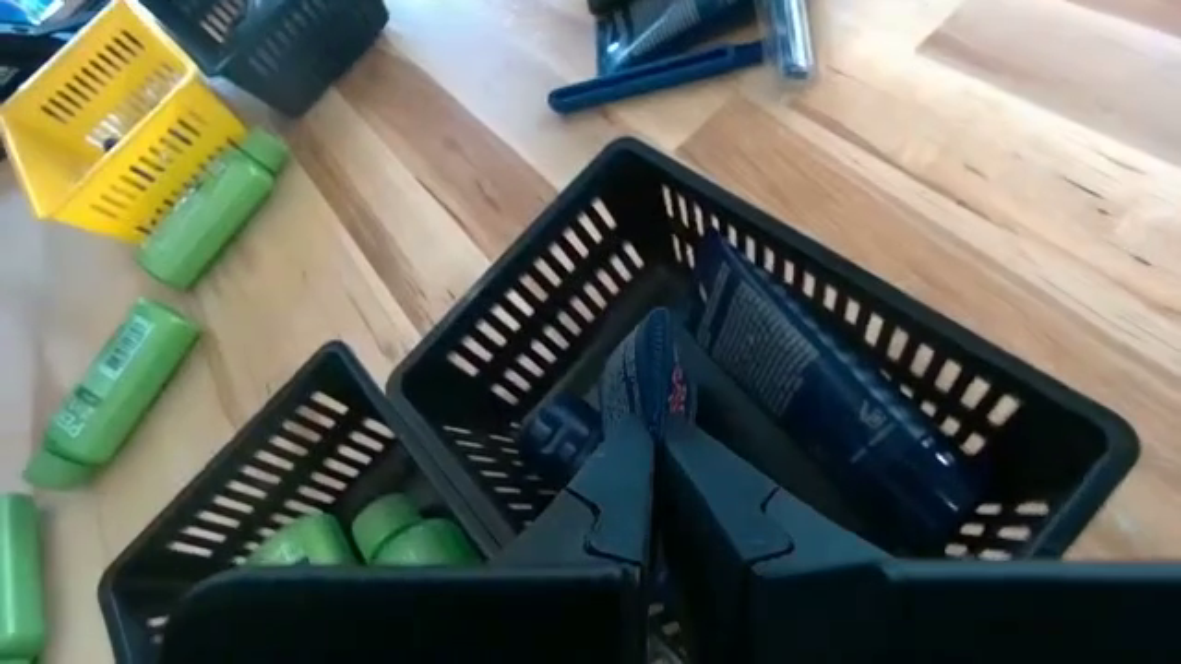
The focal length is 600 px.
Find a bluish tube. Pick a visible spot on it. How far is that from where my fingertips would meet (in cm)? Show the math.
Where the fingertips would meet: pixel (659, 433), depth ≈ 10.9 cm
Bluish tube: pixel (818, 386), depth ≈ 15.9 cm
Ahead = object depth − fingertip depth = 15.9 − 10.9 = 5.0 cm
Right of the fingertips ≈ 4.7 cm
Down from the fingertips ≈ -0.4 cm
Distance = √(ahead² + right² + down²) = √(5.0² + 4.7² + (-0.4)²) = 6.9 cm
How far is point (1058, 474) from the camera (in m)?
0.130
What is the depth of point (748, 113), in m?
0.247
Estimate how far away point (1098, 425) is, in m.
0.119
